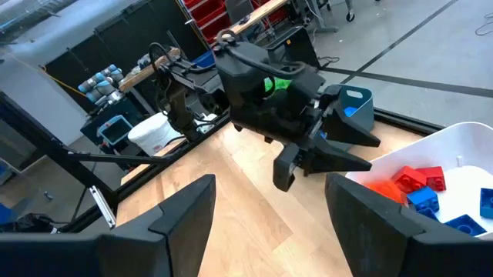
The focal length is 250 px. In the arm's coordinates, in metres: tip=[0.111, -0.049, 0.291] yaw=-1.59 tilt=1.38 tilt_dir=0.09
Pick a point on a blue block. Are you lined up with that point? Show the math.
Blue block: pixel (424, 198)
Going straight down, the gripper lands: below the picture
Error right in the picture ≈ 0.106 m
Error up in the picture ≈ 0.155 m
Picture right, in the arm's axes = (cos(yaw), sin(yaw)) = (cos(-1.59), sin(-1.59)) = (-0.019, -1.000)
Picture up, in the arm's axes = (-sin(yaw), cos(yaw)) = (1.000, -0.019)
Move = error right × picture right + error up × picture up = 0.106 × (-0.019, -1.000) + 0.155 × (1.000, -0.019) = (0.153, -0.109) m
New position = tip + move = (0.111, -0.049) + (0.153, -0.109) = (0.264, -0.158) m
Length of the move = √(0.153² + (-0.109)²) = 0.188 m
Lined up (within 0.02 m)? 0.188 ≥ 0.02, so no
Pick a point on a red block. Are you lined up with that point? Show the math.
Red block: pixel (410, 180)
Going straight down, the gripper lands: below the picture
Error right in the picture ≈ 0.104 m
Error up in the picture ≈ 0.185 m
Picture right, in the arm's axes = (cos(yaw), sin(yaw)) = (cos(-1.59), sin(-1.59)) = (-0.019, -1.000)
Picture up, in the arm's axes = (-sin(yaw), cos(yaw)) = (1.000, -0.019)
Move = error right × picture right + error up × picture up = 0.104 × (-0.019, -1.000) + 0.185 × (1.000, -0.019) = (0.183, -0.108) m
New position = tip + move = (0.111, -0.049) + (0.183, -0.108) = (0.294, -0.157) m
Length of the move = √(0.183² + (-0.108)²) = 0.212 m
Lined up (within 0.02 m)? 0.212 ≥ 0.02, so no
